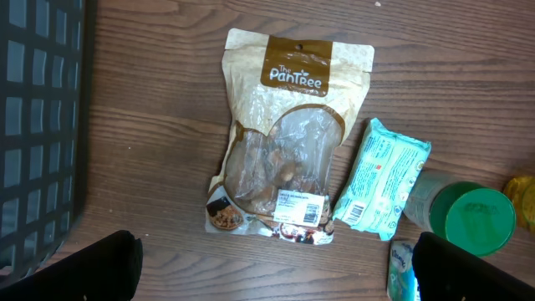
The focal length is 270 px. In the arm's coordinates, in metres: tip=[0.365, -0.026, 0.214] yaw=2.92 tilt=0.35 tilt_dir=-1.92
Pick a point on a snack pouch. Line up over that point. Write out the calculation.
Snack pouch: pixel (289, 143)
Going straight down, the gripper lands at: (259, 164)
Offset right in the picture: about 0.032 m
Offset up in the picture: about 0.023 m
Picture right, in the arm's axes = (cos(yaw), sin(yaw)) = (cos(2.92), sin(2.92)) = (-0.976, 0.220)
Picture up, in the arm's axes = (-sin(yaw), cos(yaw)) = (-0.220, -0.976)
Move = offset right * picture right + offset up * picture up = 0.032 * (-0.976, 0.220) + 0.023 * (-0.220, -0.976) = (-0.036, -0.015) m
New position = tip + move = (0.365, -0.026) + (-0.036, -0.015) = (0.329, -0.041) m
Distance to move = sqrt((-0.036)^2 + (-0.015)^2) = 0.039 m
Lined up before the move (within 0.02 m)? 0.039 >= 0.02, so no
